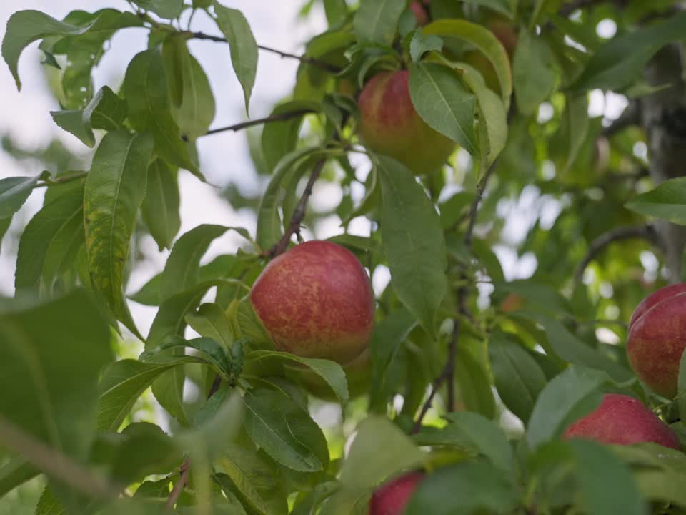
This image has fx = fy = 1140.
Operator: The green leaf seen at <114, 214> width?
Robot: Around 0.028 meters, I'd say.
Operator: Which has the lower depth value, the thin twig seen at <462, 316> or the red peach seen at <623, 424>?
Robot: The red peach.
Operator: How wide must the gripper open to fit around the unripe peach seen at <316, 302>?
Robot: Maybe 0.067 meters.
Operator: Depth estimate for the green leaf seen at <114, 214>, please.
Robot: I'd say 0.603 meters.
